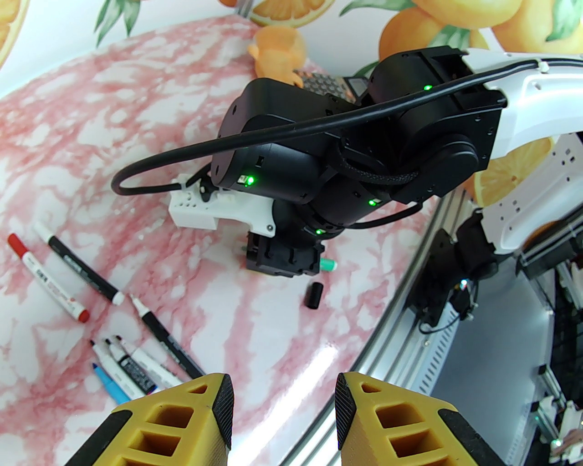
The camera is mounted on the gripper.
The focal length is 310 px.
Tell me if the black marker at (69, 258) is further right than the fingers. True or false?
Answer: False.
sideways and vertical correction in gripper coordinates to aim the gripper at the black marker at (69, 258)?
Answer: You'd move 0.212 meters left and 0.059 meters down.
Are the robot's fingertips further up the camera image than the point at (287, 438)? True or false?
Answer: True.
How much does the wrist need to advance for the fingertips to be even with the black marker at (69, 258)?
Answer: Roughly 0.170 meters ahead of the tips.
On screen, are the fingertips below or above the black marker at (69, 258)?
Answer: The fingertips appear below the black marker at (69, 258) in the camera image.
